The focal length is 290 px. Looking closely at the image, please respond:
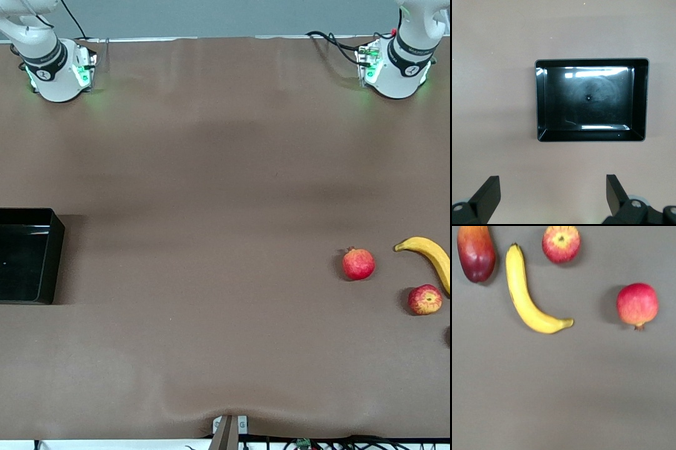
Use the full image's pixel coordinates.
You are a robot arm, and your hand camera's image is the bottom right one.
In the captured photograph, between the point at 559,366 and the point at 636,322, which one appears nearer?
the point at 636,322

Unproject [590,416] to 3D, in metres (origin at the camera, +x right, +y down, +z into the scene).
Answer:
(0.057, 0.174, 0.627)

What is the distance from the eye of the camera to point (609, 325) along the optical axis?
0.61 metres

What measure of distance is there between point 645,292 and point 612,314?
0.09 m

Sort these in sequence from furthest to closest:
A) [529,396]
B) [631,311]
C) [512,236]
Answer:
[529,396] > [512,236] > [631,311]

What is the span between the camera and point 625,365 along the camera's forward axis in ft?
2.02

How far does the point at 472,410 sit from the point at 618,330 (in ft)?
1.18

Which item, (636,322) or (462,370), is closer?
(636,322)

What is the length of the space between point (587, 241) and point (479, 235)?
0.21 m

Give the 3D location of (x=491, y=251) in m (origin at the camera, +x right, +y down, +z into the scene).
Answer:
(-0.136, -0.159, 0.541)

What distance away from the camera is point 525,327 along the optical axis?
0.60 m

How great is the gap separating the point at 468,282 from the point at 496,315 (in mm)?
86

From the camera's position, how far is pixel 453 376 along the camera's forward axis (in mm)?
609

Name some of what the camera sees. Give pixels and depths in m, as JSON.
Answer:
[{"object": "banana", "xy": [527, 294], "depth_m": 0.563}]

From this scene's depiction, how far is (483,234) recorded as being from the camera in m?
0.54

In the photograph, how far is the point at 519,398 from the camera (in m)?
0.62

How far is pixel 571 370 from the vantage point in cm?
61.4

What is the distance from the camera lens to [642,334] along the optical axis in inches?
24.00
